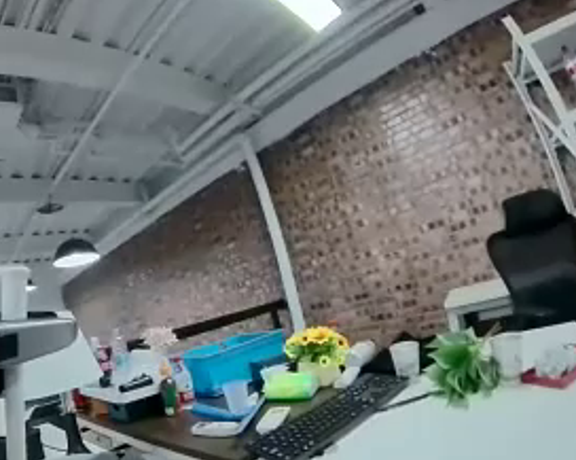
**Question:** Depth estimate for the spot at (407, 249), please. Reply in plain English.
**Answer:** That's 2.65 m.

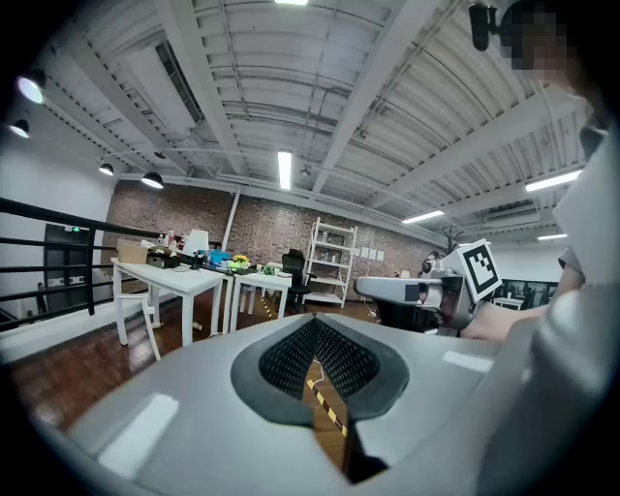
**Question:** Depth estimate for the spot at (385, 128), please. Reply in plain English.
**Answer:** That's 1.62 m.

